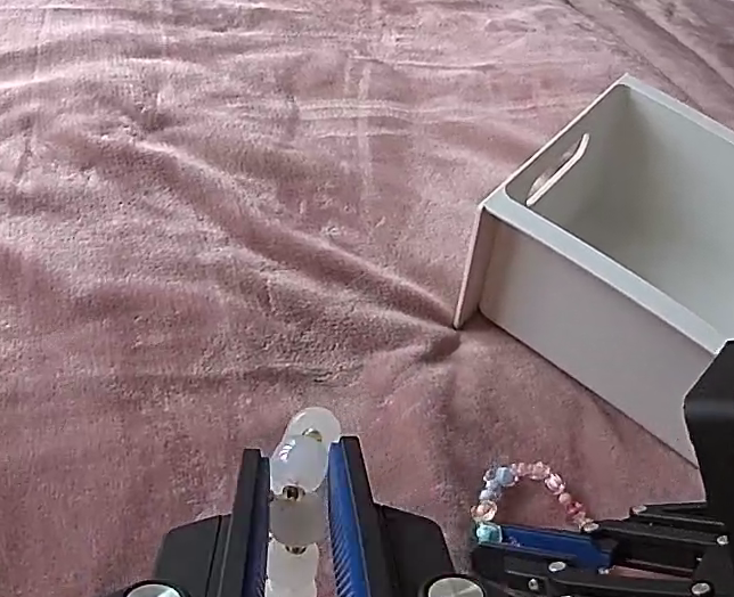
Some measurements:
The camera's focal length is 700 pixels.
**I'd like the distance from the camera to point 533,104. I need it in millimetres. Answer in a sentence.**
Point 533,104 sits about 552 mm away.

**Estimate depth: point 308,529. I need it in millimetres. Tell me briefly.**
Close to 126 mm.

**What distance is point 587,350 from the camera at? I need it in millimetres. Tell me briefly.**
Approximately 374 mm.

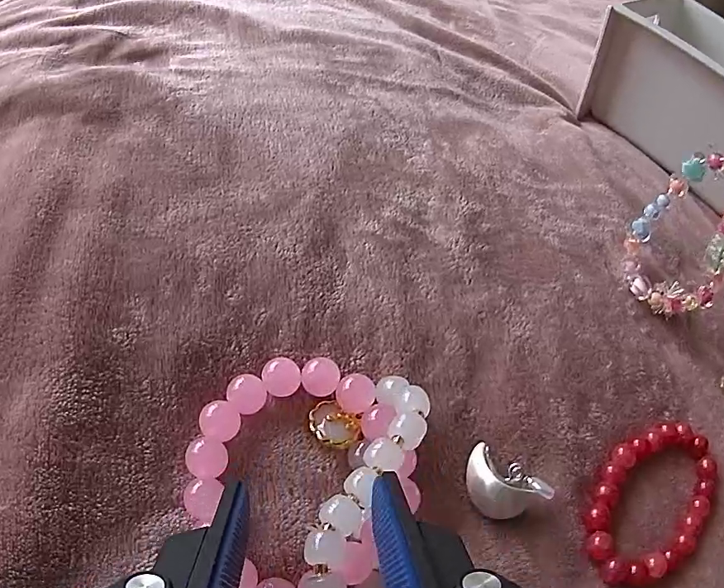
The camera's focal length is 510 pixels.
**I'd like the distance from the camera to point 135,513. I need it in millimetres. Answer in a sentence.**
Point 135,513 sits about 115 mm away.

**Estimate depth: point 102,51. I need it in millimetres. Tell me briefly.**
Close to 252 mm.

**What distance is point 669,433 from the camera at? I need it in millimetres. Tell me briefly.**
Approximately 170 mm.

